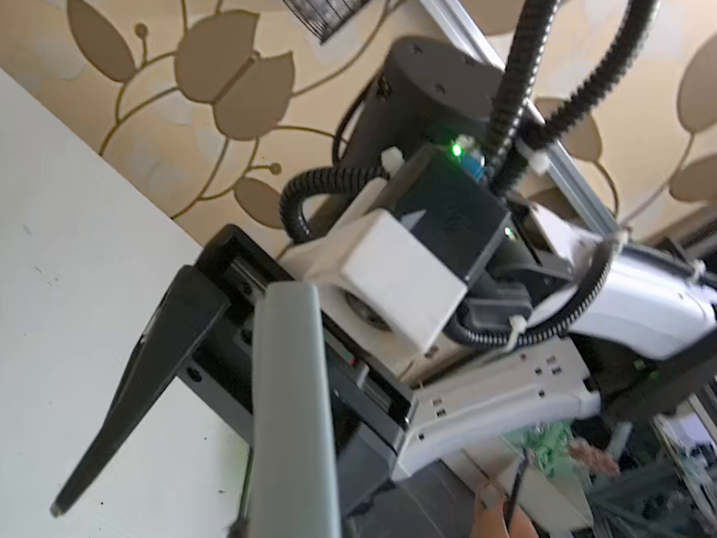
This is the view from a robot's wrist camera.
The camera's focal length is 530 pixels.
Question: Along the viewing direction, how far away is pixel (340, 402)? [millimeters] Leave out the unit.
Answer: 195

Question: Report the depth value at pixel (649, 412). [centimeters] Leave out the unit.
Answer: 46

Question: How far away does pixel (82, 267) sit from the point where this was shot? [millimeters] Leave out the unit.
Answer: 512

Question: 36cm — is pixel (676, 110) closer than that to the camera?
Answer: no

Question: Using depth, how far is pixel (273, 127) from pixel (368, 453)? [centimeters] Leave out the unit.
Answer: 55

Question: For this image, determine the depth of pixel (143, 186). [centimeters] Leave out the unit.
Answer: 72

